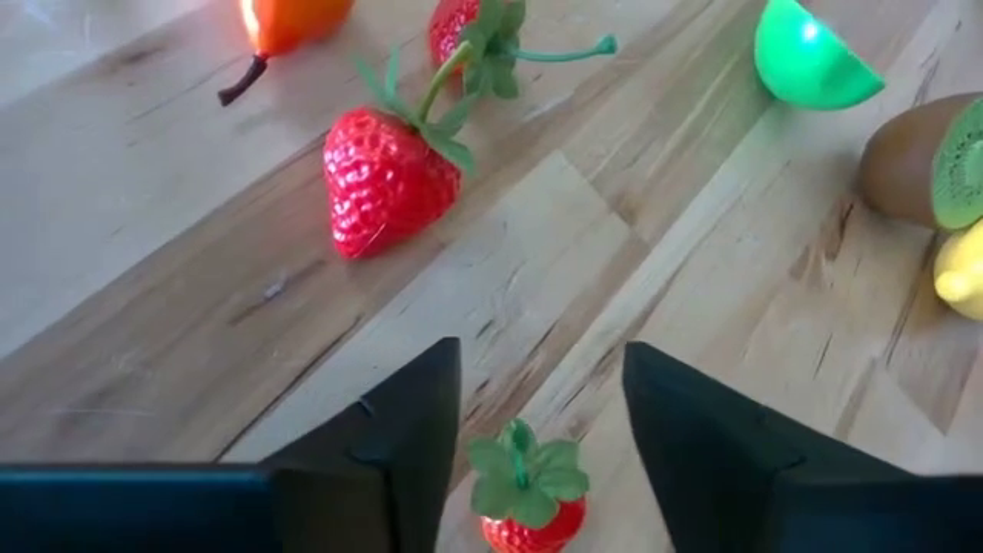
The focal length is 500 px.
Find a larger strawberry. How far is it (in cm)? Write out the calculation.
Position in the image: (397, 160)
Opposite edges: (323, 156), (465, 148)
Apparent size = √((465 − 323)² + (156 − 148)²) = 142 px
True size ≈ 3.2 cm
Distance = focal length × true size / apparent size = 500 × 3.2 / 142 = 11.3 cm
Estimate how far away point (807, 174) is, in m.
0.19
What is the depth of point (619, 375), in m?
0.14
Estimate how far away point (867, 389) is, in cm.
17.4
